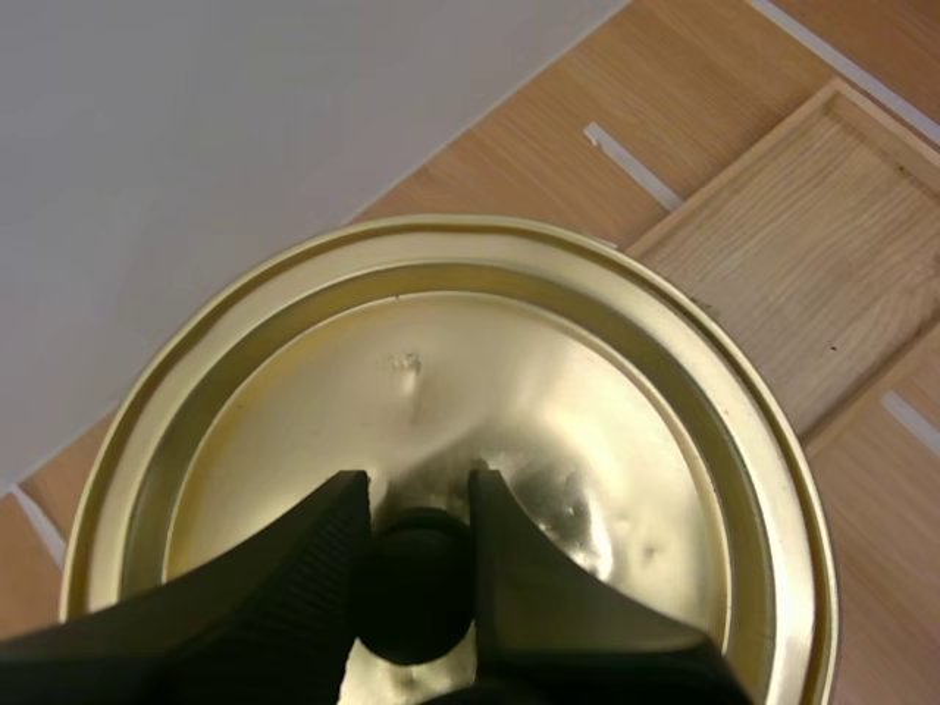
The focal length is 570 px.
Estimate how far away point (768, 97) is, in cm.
48.3
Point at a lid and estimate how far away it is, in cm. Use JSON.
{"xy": [419, 351], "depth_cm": 14.5}
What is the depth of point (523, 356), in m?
0.144
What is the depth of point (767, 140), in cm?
49.1
